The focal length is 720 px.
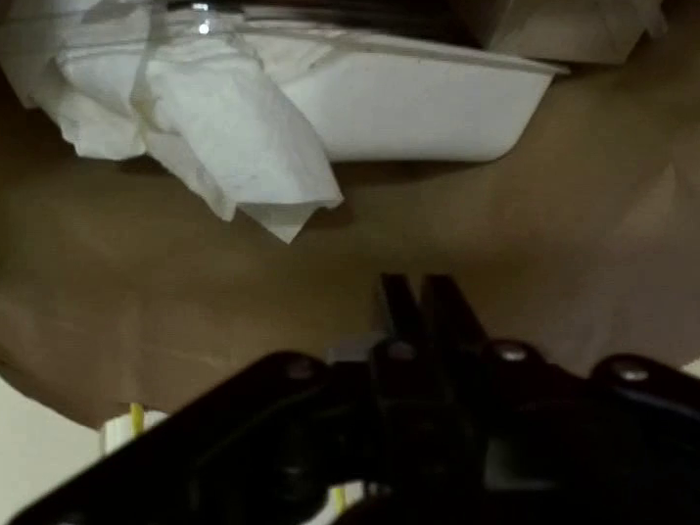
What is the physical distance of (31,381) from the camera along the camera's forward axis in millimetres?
207

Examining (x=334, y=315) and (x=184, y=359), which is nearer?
(x=184, y=359)

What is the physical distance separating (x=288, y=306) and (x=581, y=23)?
178 mm

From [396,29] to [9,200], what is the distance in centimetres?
15.9

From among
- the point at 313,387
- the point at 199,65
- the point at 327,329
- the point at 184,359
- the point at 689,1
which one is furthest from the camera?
the point at 689,1

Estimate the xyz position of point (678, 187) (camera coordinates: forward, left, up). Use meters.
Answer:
(0.289, -0.125, 0.029)

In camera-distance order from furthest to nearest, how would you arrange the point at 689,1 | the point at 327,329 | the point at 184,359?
the point at 689,1 > the point at 327,329 > the point at 184,359

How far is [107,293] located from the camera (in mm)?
243

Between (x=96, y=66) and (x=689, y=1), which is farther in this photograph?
(x=689, y=1)

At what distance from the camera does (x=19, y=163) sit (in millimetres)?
248

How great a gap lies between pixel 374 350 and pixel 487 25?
226 mm

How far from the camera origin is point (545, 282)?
1.045 ft

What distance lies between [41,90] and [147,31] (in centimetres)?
5.5

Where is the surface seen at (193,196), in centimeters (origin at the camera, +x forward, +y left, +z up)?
(28.9, 6.4, 2.7)

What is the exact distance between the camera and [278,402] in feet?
0.365

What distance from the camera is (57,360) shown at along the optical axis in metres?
0.214

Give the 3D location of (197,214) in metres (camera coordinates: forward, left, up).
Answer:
(0.286, 0.062, 0.019)

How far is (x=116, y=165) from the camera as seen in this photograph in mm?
276

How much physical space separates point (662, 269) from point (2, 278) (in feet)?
0.761

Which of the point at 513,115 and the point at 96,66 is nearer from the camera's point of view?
the point at 96,66

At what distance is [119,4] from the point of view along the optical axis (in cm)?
21.2

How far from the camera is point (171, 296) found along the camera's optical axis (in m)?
0.258

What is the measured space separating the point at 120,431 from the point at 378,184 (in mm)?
173
